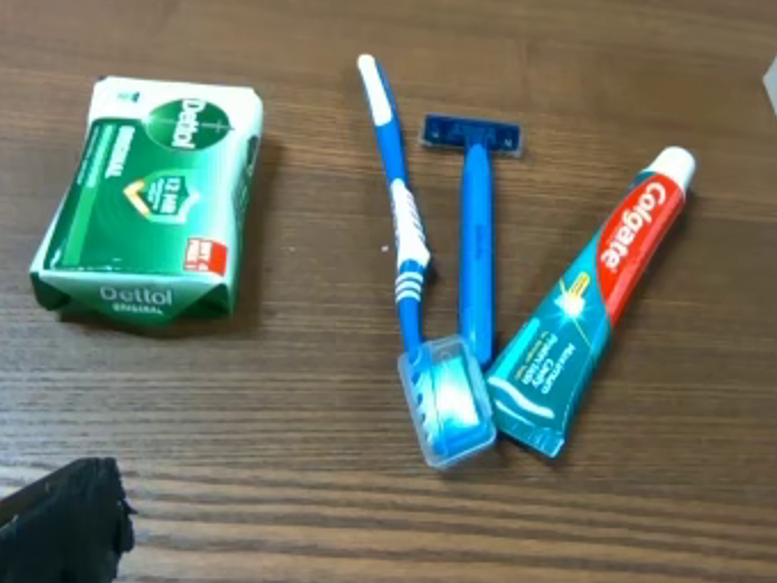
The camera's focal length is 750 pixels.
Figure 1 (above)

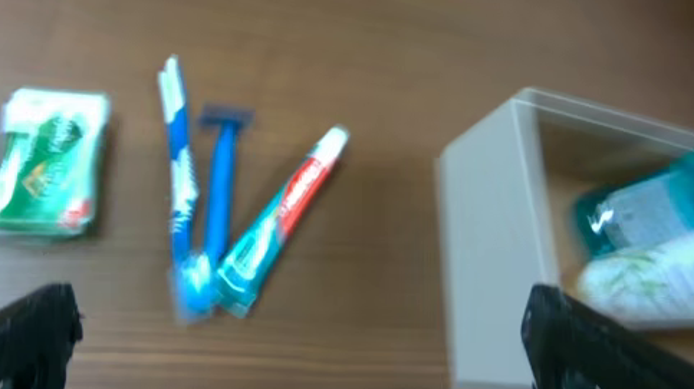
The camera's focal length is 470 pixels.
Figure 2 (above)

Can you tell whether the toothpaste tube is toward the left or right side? left
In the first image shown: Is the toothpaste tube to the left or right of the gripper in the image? right
